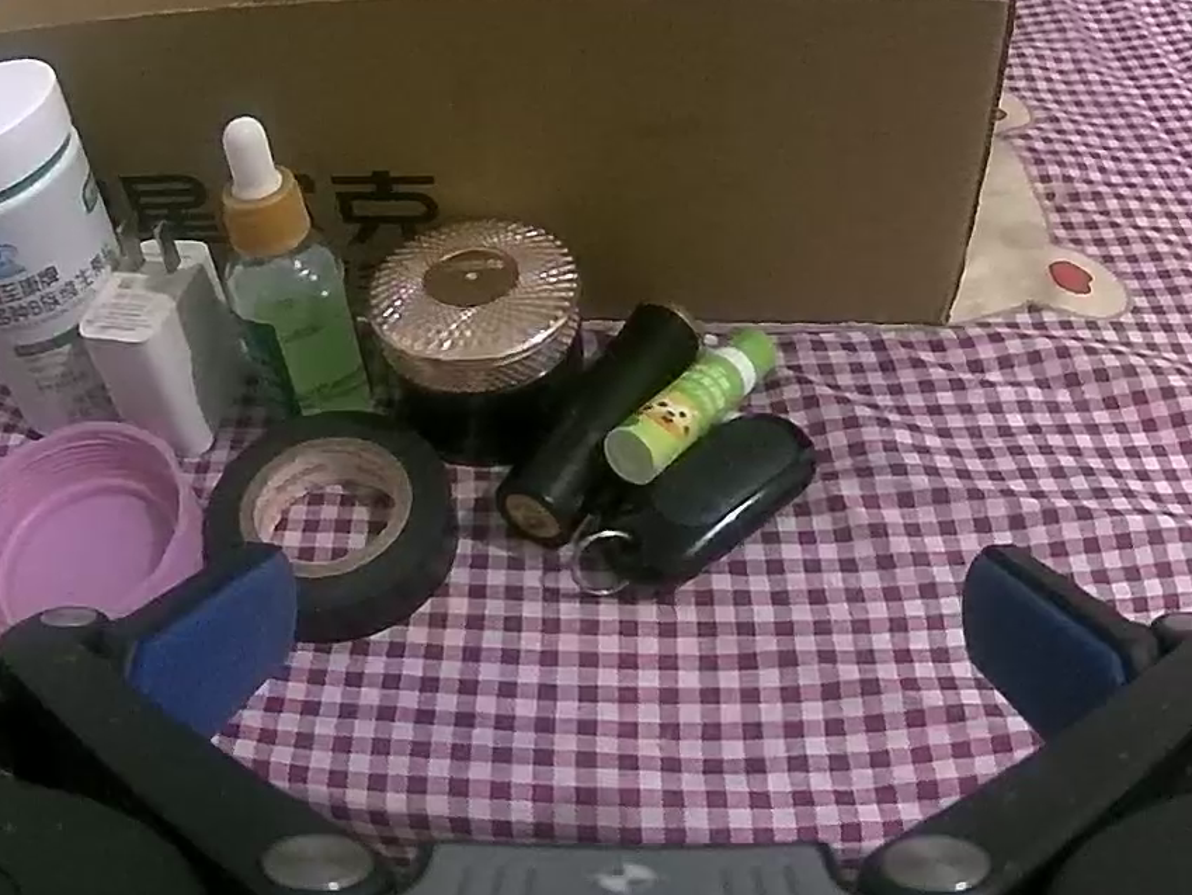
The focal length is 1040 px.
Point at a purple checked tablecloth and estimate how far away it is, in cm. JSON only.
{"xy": [1105, 462], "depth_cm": 29.9}
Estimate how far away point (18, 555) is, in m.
0.272
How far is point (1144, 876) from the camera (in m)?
0.051
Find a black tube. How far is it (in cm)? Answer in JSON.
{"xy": [600, 420], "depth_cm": 29.1}
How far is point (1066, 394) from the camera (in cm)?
32.0
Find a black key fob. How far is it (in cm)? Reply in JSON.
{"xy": [726, 498], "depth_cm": 27.8}
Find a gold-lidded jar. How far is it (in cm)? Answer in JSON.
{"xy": [480, 329], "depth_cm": 28.4}
